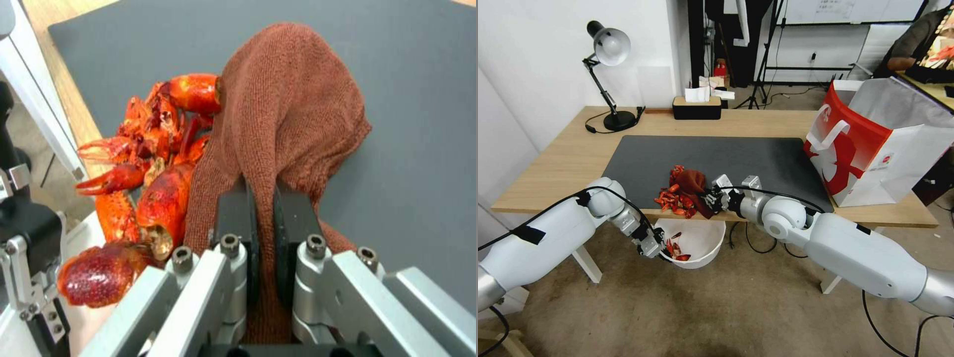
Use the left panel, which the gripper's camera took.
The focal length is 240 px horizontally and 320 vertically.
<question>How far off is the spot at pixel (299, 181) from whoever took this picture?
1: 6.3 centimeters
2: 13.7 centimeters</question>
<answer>2</answer>
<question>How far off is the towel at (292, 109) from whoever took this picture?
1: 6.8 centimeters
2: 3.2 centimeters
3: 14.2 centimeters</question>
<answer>3</answer>
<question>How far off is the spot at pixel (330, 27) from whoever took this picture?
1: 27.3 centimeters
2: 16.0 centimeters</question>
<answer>1</answer>
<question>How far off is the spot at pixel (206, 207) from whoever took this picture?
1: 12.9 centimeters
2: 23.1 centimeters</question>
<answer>1</answer>
